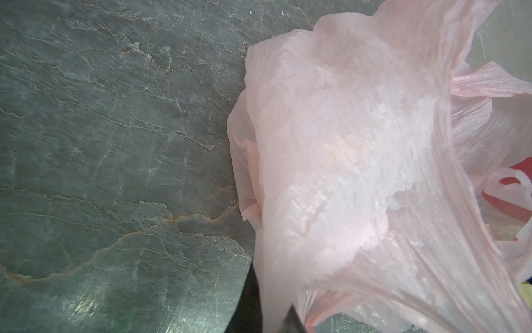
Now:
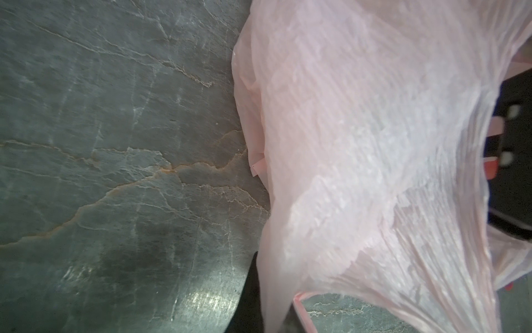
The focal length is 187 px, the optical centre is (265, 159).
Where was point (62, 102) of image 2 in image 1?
[98, 166]
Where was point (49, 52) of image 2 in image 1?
[95, 129]
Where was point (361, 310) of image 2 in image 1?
out of view
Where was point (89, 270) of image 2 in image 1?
[94, 307]
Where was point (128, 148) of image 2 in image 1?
[140, 201]
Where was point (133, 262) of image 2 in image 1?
[130, 301]
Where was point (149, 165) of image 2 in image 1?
[155, 215]
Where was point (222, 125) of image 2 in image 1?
[219, 181]
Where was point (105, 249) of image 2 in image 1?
[110, 288]
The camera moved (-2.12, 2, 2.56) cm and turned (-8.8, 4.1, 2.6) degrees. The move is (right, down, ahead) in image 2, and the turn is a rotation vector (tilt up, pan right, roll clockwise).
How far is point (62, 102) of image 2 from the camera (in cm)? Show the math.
In image 1: (98, 166)
Lens distortion: small
Corrected for the turn = (98, 166) rotated by (8.8, -4.1, -2.6) degrees = (72, 145)
Disparity in y = 145 − 102 = 43 px
Pixels from centre = 145 − 159 = -14 px
Depth = (focal length × move down − pixels from centre × move ahead) ÷ disparity = (187 × 2 − (-14) × 2.56) ÷ 43 = (374 − (-35.84)) ÷ 43 = 409.84 ÷ 43 = 9.5 cm
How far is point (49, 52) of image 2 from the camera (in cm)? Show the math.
In image 1: (95, 129)
Lens distortion: small, but non-square pixels can throw off triangulation
Depth by eye ≈ 10.5 cm
